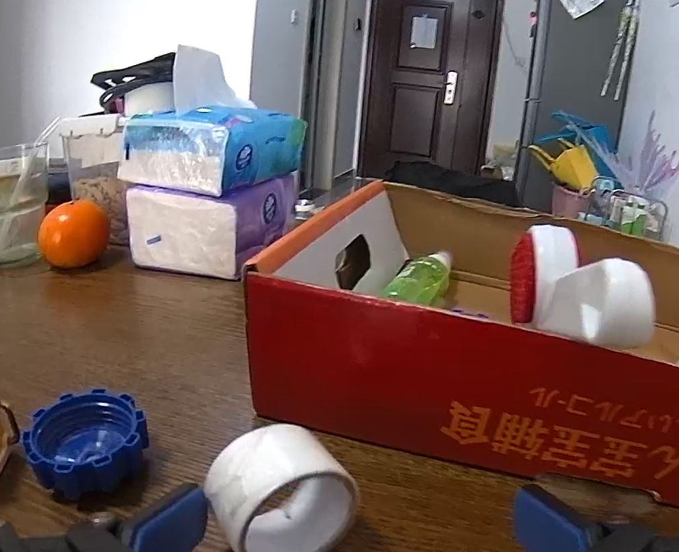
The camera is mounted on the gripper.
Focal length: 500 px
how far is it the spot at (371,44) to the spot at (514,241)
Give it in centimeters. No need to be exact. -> Around 460 cm
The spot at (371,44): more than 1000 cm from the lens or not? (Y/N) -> N
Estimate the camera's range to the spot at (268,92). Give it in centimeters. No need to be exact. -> Around 283 cm
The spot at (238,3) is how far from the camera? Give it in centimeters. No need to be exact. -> Around 242 cm
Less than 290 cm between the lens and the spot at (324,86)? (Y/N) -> N
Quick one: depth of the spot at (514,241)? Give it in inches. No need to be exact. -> Around 15 in
